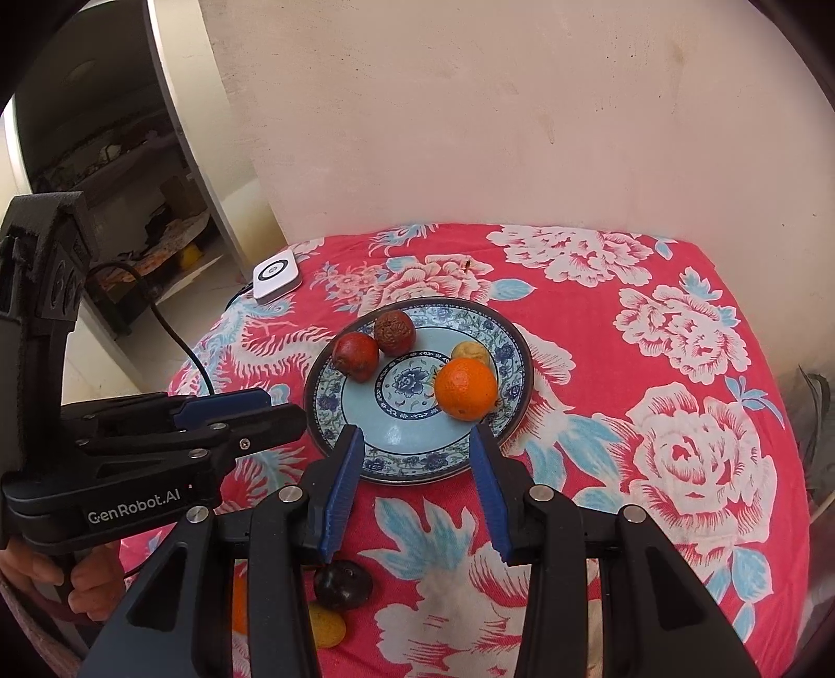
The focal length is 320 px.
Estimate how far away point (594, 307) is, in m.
0.23
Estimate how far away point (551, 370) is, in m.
0.20
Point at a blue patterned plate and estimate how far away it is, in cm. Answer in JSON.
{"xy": [413, 443], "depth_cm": 17.8}
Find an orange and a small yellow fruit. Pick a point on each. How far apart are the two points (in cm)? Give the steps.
Orange: pixel (465, 382), depth ≈ 16.4 cm
Small yellow fruit: pixel (468, 349), depth ≈ 19.2 cm
Gap in the image plane ≈ 1.8 cm
Depth gap = 19.2 − 16.4 = 2.8 cm
Straight-line distance = √(gap in the image plane² + depth gap²) = √(1.8² + 2.8²) = 3.3 cm
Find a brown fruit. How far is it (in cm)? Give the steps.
Location: (355, 356)
Edge pixels: (335, 344), (377, 365)
Apparent size = √((377 − 335)² + (365 − 344)²) = 47 px
Real size ≈ 3.1 cm
Depth = focal length × real size ÷ apparent size = 320 × 3.1 ÷ 47 = 21.1 cm
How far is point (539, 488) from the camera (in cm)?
7.8
